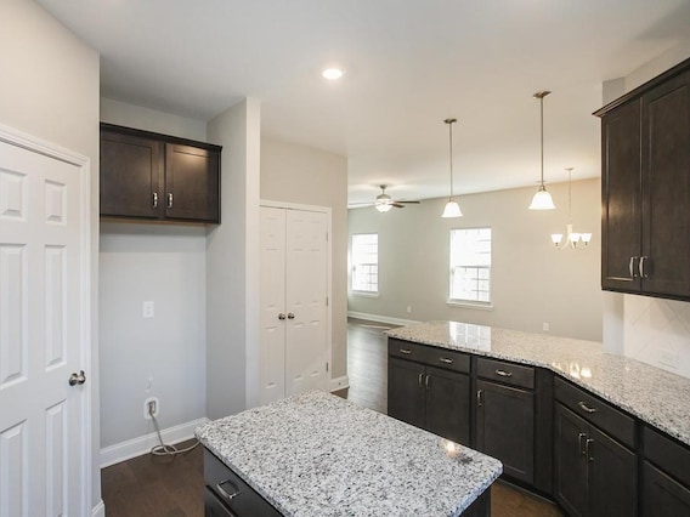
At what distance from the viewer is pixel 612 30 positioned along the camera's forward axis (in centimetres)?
209

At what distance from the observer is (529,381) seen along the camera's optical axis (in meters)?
2.51

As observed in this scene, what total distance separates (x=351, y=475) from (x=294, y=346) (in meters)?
2.91

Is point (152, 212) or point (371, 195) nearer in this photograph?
point (152, 212)

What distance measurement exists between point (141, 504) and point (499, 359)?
251cm

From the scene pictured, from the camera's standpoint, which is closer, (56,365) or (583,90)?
(56,365)

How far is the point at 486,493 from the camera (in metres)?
1.26

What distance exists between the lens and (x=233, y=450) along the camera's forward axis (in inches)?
52.1

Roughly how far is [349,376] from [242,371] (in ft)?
8.13

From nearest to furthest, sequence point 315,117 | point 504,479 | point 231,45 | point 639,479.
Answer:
1. point 639,479
2. point 231,45
3. point 504,479
4. point 315,117

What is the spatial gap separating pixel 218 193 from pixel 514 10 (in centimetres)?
234

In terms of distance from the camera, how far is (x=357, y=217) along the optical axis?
9.68 metres

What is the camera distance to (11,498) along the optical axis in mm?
1592

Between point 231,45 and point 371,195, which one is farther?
point 371,195

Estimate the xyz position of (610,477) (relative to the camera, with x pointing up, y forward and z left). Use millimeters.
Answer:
(-1064, 1932, -1284)

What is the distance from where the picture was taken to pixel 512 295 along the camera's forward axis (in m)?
7.03

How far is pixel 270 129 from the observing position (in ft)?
11.7

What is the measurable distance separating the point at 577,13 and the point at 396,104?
135cm

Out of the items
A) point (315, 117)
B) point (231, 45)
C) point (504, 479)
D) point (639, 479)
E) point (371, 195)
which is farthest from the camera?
point (371, 195)

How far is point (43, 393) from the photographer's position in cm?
178

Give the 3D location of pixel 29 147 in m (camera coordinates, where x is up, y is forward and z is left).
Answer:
(0.50, 1.68, 1.42)

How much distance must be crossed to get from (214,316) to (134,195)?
3.81ft

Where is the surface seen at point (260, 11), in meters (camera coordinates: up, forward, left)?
(1.20, 1.86, 0.41)
